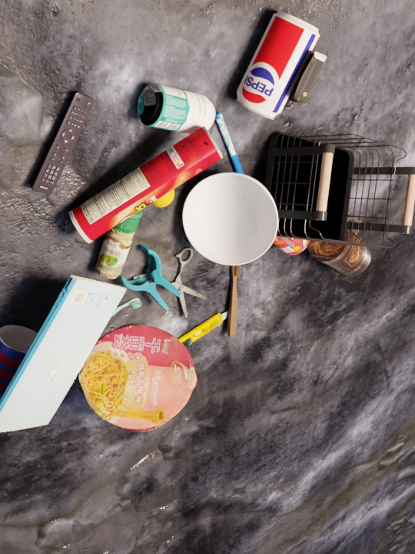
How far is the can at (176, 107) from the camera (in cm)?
94.2
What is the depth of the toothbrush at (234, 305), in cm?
125.6
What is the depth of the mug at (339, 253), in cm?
130.2
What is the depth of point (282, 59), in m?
0.948
